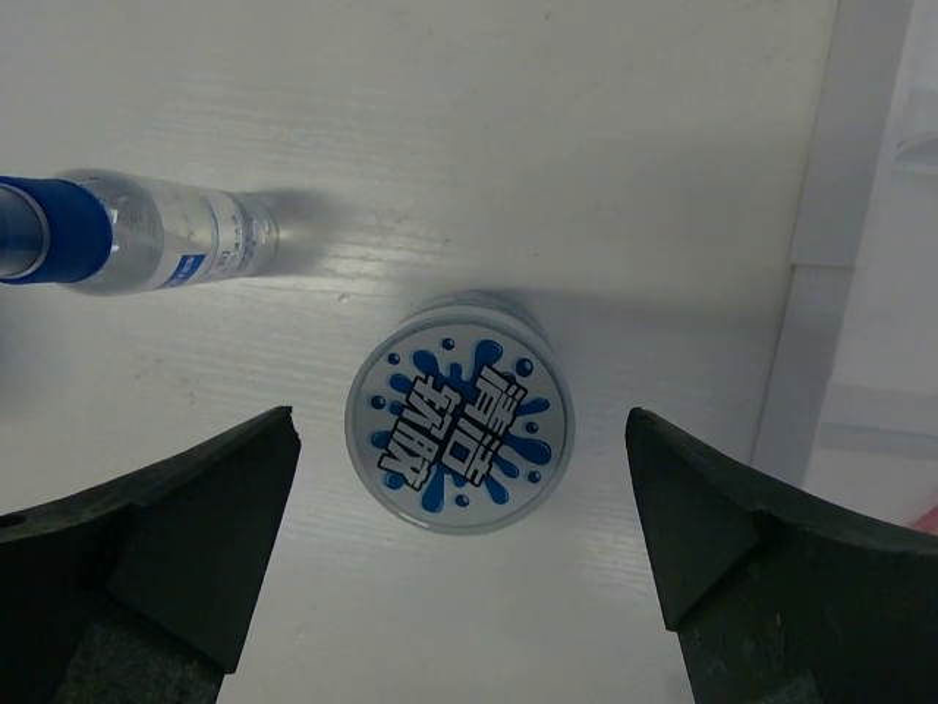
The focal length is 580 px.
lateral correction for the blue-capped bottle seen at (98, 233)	left
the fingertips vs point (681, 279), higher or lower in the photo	lower
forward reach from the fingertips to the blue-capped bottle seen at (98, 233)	2 cm
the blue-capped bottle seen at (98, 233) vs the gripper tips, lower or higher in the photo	higher
